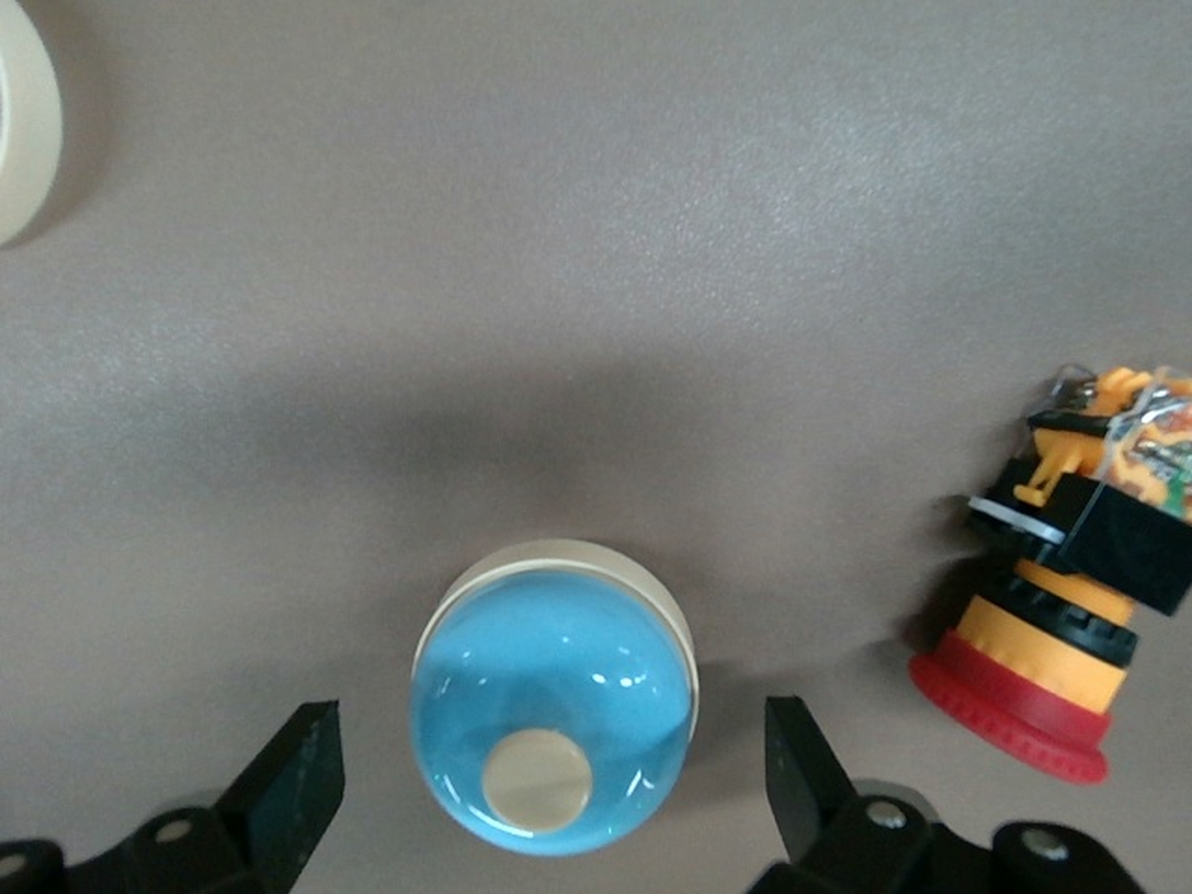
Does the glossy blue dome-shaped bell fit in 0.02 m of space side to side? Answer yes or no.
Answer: No
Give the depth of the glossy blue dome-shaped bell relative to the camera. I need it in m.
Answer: Looks like 0.13 m.
